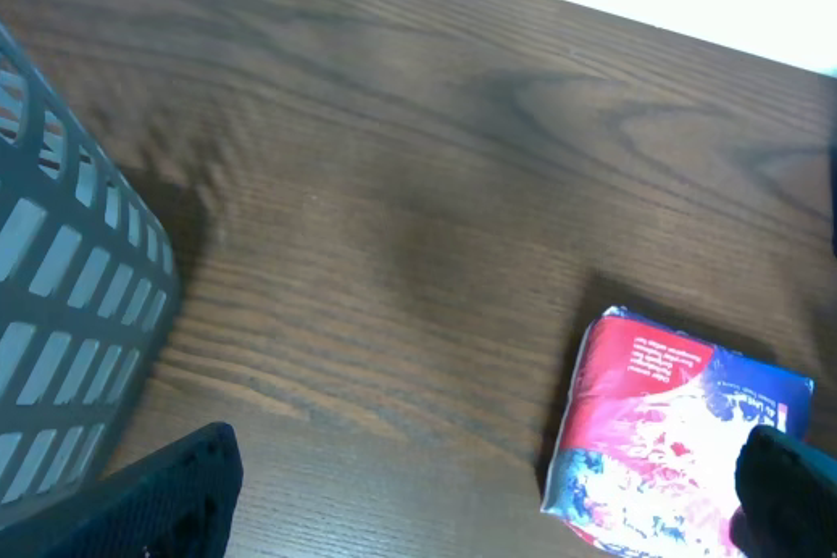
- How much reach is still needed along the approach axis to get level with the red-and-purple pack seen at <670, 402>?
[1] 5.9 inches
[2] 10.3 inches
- 1
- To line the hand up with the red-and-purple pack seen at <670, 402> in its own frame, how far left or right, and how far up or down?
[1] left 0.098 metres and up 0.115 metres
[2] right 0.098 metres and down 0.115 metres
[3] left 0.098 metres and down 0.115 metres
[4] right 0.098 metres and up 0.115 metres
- 2
